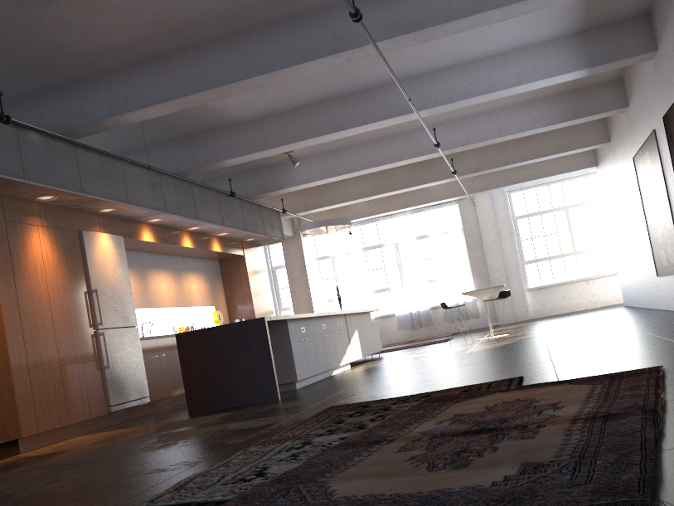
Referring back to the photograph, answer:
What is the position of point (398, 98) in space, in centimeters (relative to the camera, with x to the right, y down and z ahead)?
(86, -217, 1048)

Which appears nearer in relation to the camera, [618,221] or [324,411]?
[324,411]

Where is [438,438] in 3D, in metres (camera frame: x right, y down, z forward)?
(0.51, 0.92, 3.61)

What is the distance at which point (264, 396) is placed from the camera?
27.2ft

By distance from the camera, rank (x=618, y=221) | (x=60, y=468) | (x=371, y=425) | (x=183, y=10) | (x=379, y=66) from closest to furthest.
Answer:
(x=371, y=425), (x=60, y=468), (x=183, y=10), (x=379, y=66), (x=618, y=221)

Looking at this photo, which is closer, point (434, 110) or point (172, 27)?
point (172, 27)

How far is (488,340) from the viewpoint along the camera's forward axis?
13120mm

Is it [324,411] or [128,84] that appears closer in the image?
[324,411]

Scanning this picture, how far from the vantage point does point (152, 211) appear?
33.2ft

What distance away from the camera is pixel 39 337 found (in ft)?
26.1

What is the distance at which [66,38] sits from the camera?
738 centimetres

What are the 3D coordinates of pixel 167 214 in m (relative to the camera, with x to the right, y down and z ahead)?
(-2.40, -0.54, 10.44)

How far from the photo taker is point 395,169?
16.4 m

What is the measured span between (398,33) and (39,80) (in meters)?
3.99

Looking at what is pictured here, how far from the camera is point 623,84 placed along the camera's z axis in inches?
492

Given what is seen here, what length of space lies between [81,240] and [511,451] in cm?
733

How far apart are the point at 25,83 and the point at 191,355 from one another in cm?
355

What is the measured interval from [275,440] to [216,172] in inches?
380

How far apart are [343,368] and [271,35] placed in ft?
19.0

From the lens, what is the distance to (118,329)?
935 cm

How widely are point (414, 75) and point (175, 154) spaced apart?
12.5ft

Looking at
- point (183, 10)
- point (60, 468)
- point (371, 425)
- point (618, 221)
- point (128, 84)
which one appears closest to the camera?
point (371, 425)

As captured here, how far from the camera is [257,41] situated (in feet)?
26.1
